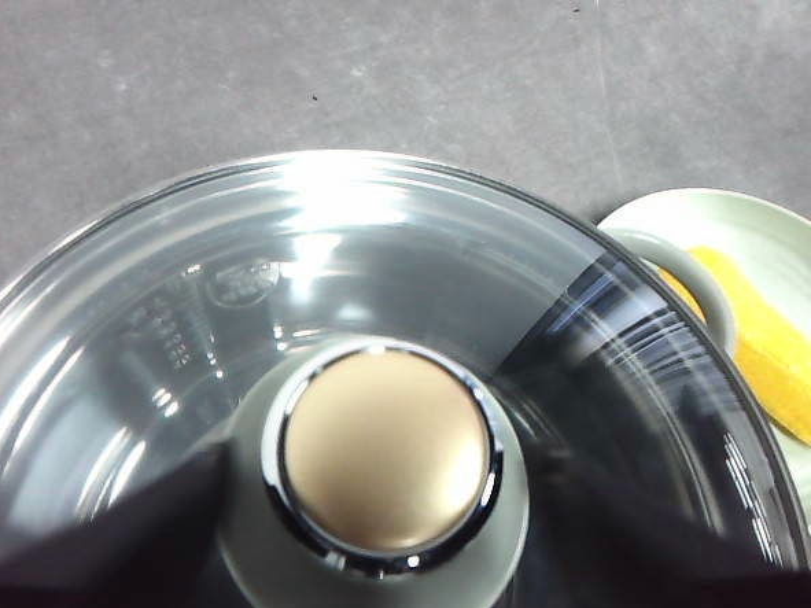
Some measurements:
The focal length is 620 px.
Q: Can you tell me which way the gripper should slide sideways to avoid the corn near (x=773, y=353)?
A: Left
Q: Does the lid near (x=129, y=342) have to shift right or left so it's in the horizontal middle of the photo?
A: Right
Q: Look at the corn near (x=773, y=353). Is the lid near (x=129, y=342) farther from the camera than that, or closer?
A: Closer
